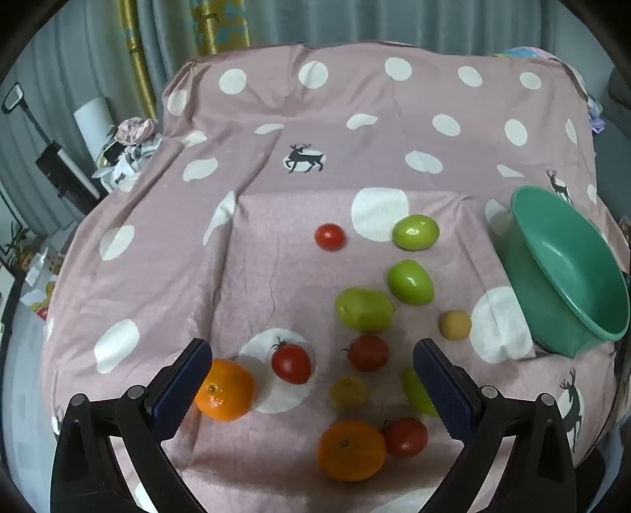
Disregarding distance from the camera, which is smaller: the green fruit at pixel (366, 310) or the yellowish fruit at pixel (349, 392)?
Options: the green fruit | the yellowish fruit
the yellowish fruit
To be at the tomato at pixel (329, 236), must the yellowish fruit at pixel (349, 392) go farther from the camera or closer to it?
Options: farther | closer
farther
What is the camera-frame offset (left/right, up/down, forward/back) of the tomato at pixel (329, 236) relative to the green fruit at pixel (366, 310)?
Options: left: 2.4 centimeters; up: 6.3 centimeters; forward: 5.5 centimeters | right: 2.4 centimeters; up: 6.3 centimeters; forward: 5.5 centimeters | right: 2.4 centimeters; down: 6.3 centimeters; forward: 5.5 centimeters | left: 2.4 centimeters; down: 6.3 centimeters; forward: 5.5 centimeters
left: 2.4 centimeters; up: 6.3 centimeters; forward: 5.5 centimeters
